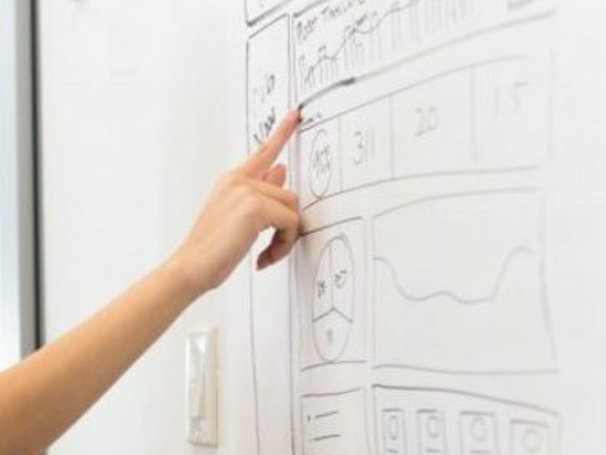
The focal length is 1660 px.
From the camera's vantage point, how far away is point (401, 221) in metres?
1.08

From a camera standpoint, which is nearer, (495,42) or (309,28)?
(495,42)

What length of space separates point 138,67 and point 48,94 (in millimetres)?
326

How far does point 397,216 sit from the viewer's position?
1085mm

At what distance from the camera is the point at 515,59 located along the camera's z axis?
95 centimetres

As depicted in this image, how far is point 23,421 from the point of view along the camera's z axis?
1.15 metres

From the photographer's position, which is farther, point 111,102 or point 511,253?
point 111,102

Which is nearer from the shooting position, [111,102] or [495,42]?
[495,42]

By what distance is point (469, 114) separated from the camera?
1.00 m

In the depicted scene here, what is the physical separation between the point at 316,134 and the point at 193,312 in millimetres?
321

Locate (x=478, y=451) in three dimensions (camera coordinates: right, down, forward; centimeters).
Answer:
(10, 13, 98)

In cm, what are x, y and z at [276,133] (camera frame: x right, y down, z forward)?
(-2, -7, 124)

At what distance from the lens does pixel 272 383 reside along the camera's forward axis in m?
1.28

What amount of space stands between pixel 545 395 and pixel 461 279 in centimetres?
12

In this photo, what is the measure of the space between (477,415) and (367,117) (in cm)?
24

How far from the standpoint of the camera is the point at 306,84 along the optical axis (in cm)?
122

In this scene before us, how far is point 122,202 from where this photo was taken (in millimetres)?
1679

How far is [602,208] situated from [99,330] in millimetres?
426

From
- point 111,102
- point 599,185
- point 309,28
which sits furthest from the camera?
point 111,102

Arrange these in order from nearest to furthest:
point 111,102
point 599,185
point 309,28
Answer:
point 599,185
point 309,28
point 111,102

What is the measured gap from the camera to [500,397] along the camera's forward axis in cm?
96

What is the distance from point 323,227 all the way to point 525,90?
291 millimetres

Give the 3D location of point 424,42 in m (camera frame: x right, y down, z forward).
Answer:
(0.08, -0.11, 1.05)
